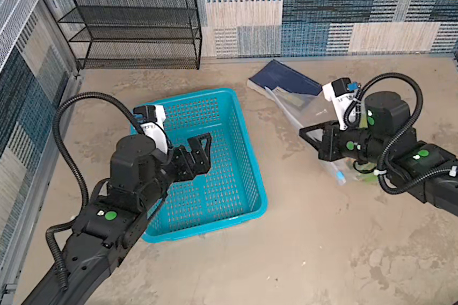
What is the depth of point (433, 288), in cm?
82.6
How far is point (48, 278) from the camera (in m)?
0.488
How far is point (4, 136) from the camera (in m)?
0.924
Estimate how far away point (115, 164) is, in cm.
57.2
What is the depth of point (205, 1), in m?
1.115
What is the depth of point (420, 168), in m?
0.595
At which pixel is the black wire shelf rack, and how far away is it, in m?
(116, 8), 1.120 m
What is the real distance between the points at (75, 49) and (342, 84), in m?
0.859
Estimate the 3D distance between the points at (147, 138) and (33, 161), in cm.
60.1
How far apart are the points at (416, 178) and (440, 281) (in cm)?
37.3
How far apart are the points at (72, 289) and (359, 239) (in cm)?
60.9
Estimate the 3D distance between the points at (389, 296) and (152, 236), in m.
0.485
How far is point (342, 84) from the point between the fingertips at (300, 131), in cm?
13.8
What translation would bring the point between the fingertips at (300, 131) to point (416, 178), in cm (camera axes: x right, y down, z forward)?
14.6, 5.1, -21.2
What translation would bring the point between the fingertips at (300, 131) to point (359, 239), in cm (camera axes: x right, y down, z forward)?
13.7, 24.2, 7.7
